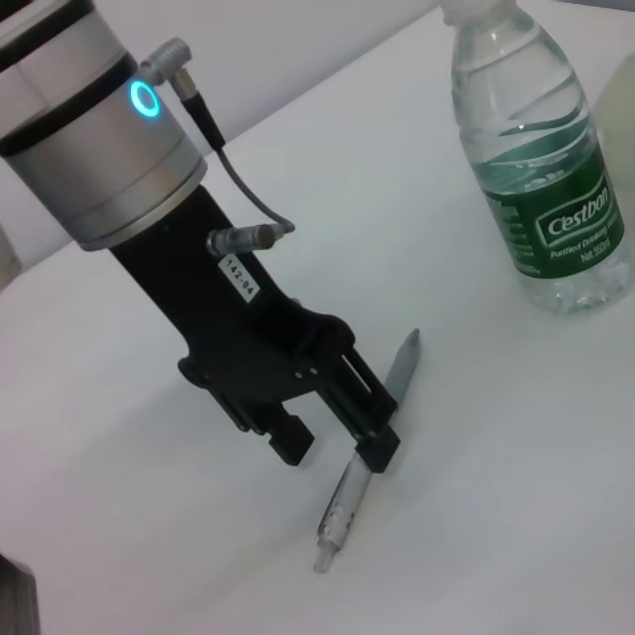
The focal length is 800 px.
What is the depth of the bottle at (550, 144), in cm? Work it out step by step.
Real size ≈ 5.8 cm
Opposite edges: (473, 170), (596, 129)
Size in the image = √((596 − 473)² + (170 − 129)²) = 130 px
Distance from the camera = focal length × real size ÷ size in the image = 800 × 5.8 ÷ 130 = 35.7 cm
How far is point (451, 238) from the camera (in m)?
0.520
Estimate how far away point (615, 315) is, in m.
0.404
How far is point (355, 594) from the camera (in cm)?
34.3
